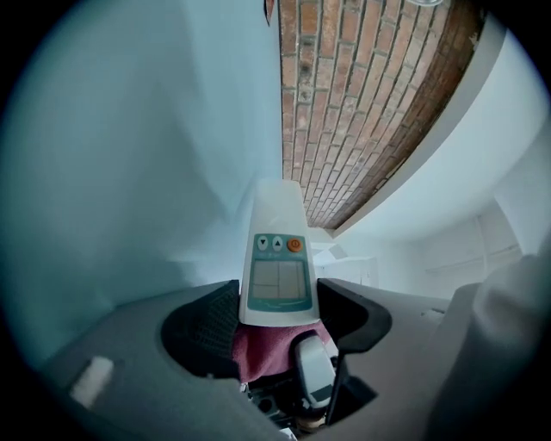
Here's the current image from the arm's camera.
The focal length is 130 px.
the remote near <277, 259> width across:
5 cm
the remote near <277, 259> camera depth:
9 cm
